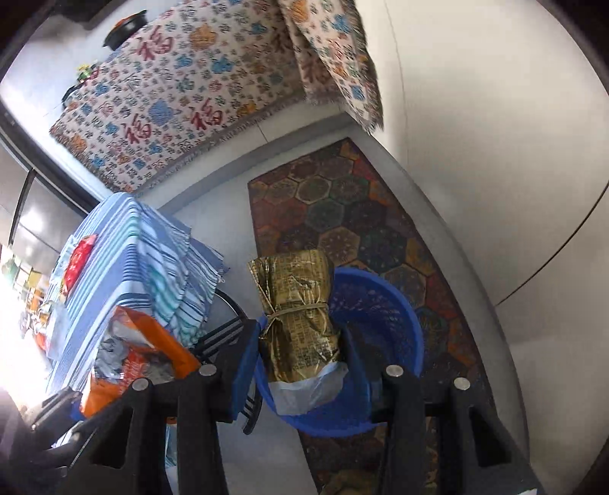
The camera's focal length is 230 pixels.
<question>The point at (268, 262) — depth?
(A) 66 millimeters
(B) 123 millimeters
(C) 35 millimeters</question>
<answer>B</answer>
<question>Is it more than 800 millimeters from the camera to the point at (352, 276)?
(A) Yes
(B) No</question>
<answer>B</answer>
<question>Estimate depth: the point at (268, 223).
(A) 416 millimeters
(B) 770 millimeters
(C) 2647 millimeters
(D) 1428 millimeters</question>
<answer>B</answer>
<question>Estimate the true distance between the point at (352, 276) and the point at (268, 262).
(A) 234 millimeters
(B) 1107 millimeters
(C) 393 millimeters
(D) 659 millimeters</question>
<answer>A</answer>
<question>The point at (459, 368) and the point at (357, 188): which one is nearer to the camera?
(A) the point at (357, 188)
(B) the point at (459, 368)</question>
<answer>B</answer>
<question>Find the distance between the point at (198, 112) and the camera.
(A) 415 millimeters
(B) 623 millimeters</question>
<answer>B</answer>
